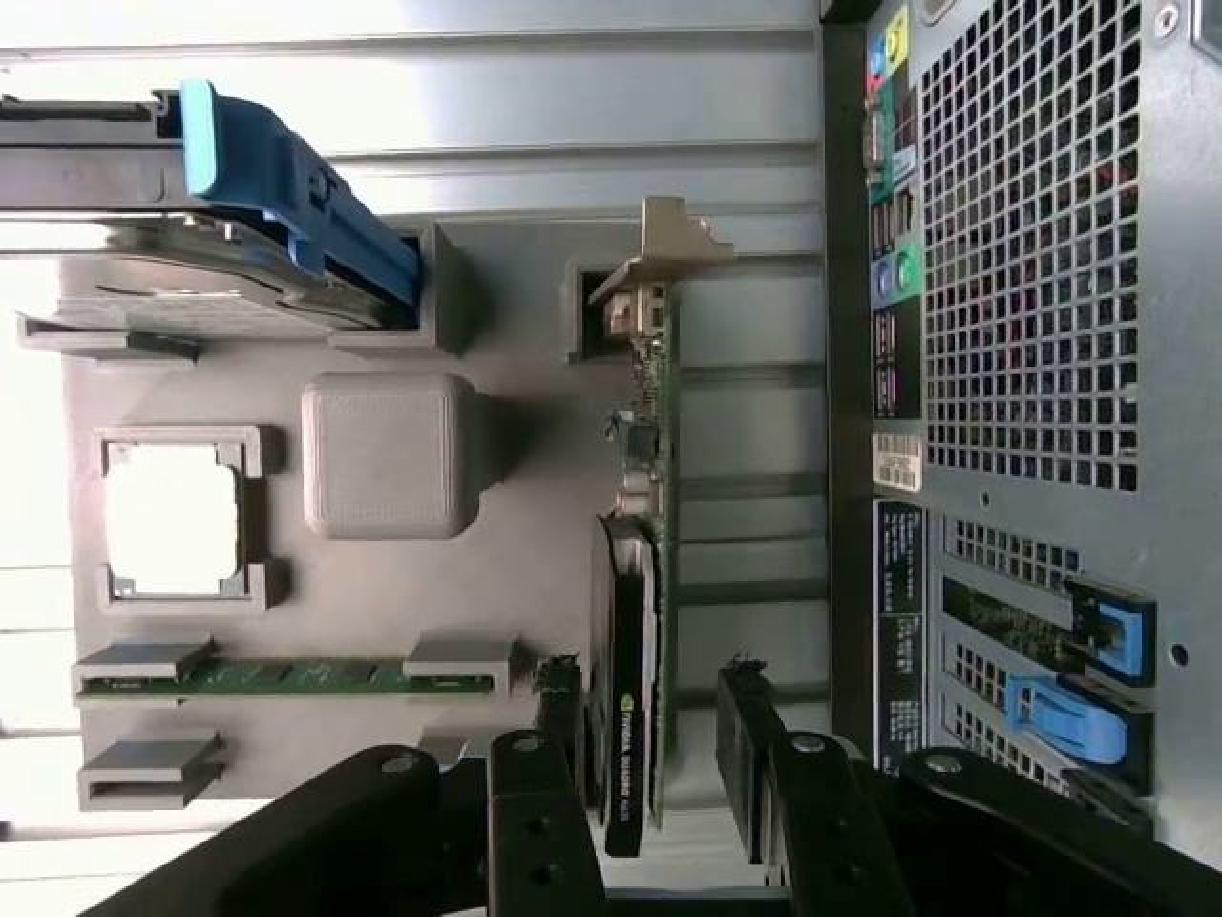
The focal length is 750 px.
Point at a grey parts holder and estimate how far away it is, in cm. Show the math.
Position in the image: (396, 444)
Endpoints: (400, 373), (400, 537)
Apparent size = 537 - 373 = 164 px
Physical size ~ 2.8 cm
Distance from the camera = focal length * physical size / apparent size = 750 * 2.8 / 164 = 12.8 cm
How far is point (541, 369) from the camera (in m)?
0.269
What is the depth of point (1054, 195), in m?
0.155
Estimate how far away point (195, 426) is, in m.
0.254
